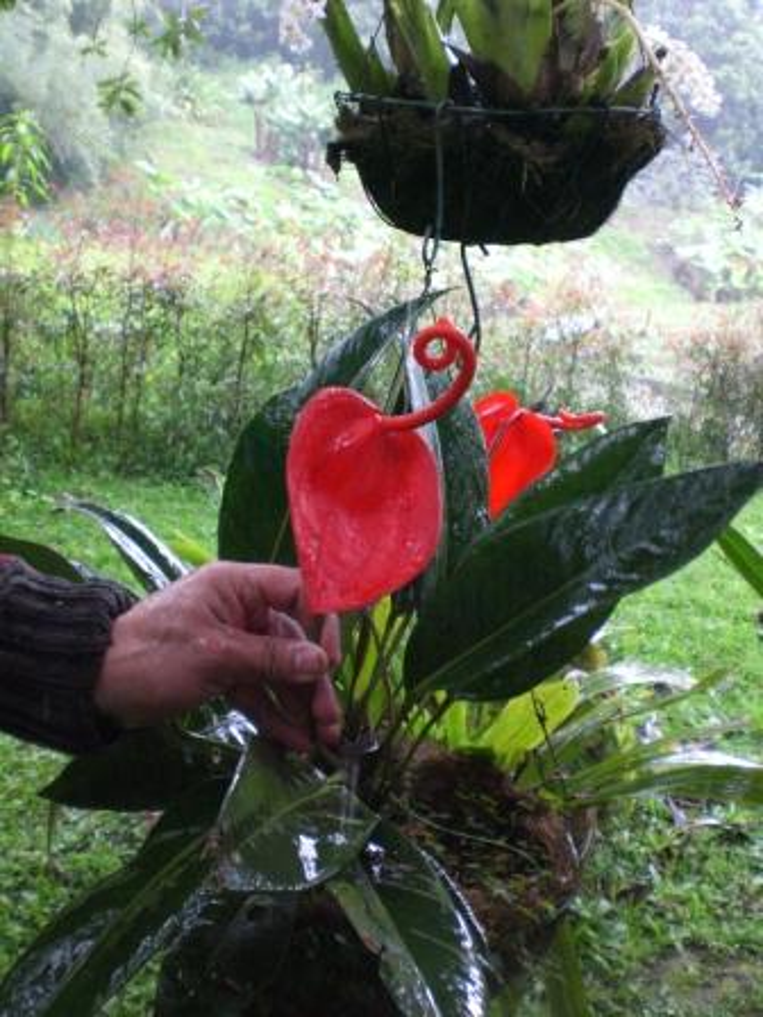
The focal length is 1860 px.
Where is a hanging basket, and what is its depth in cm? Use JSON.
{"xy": [493, 166], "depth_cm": 146.3}
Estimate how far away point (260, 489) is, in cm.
149.7
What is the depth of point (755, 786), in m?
1.65
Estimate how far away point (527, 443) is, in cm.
169.4
